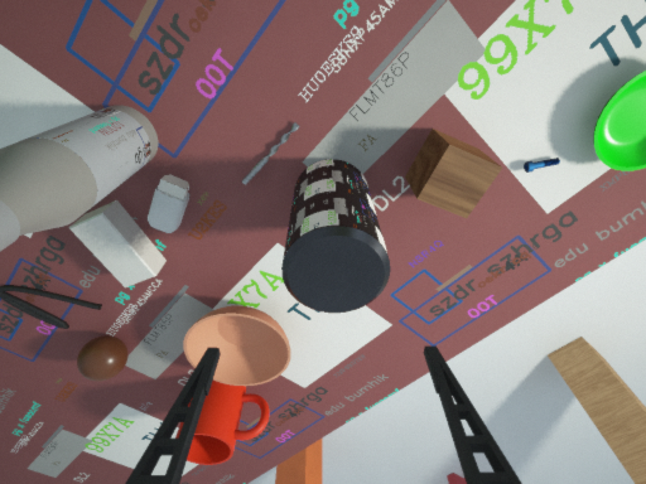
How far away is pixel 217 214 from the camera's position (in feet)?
1.058

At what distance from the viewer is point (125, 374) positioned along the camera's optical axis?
1.455 feet

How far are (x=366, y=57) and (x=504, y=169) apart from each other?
0.151m

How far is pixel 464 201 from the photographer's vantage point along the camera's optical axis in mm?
266

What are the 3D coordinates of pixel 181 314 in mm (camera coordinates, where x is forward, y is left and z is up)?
(389, 159, -81)

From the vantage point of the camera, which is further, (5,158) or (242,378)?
(242,378)

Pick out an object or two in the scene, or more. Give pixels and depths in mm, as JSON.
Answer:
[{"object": "block", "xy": [119, 243], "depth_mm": 307}, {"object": "plug", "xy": [168, 203], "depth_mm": 295}, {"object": "cube", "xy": [451, 174], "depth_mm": 255}, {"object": "bolt", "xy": [540, 164], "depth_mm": 291}, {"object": "bowl", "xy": [240, 344], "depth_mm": 409}, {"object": "bottle", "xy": [70, 169], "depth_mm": 189}]

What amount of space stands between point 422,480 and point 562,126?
234.0cm

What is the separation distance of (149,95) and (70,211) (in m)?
0.122

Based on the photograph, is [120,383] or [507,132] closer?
[507,132]

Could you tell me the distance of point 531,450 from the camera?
1866 mm

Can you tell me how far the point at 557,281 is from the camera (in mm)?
366

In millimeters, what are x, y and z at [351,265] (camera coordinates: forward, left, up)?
(203, -17, -14)

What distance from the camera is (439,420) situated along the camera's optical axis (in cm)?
171.3

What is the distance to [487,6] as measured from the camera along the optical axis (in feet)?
0.783

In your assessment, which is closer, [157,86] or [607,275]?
[157,86]

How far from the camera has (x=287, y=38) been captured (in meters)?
0.248

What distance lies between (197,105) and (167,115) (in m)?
0.026
